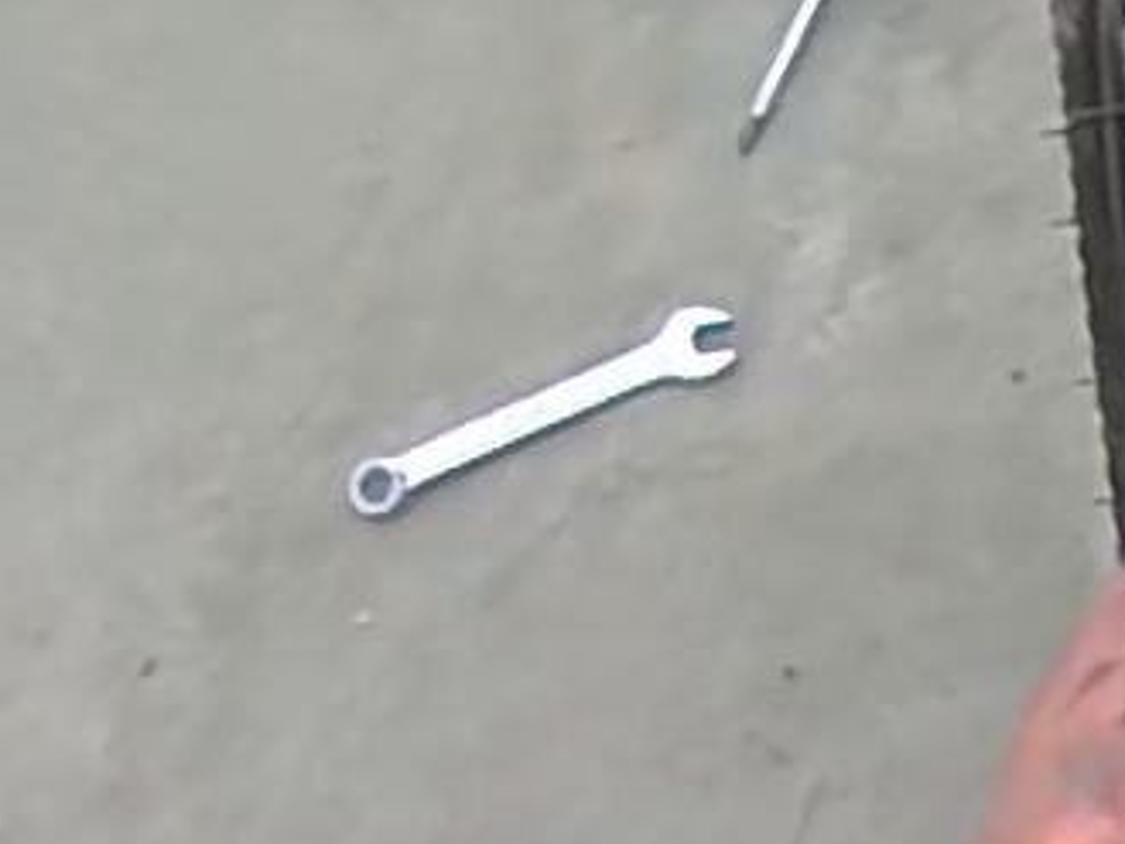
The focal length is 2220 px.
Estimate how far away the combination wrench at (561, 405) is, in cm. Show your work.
Edge pixels: (346, 491), (736, 328)
Physical span parallel to the image plane: about 14.6 cm
Apparent span = sqrt((736 - 346)^2 + (491 - 328)^2) = 423 px
Distance from the camera = focal length * physical span / apparent span = 2220 * 14.6 / 423 = 76.6 cm
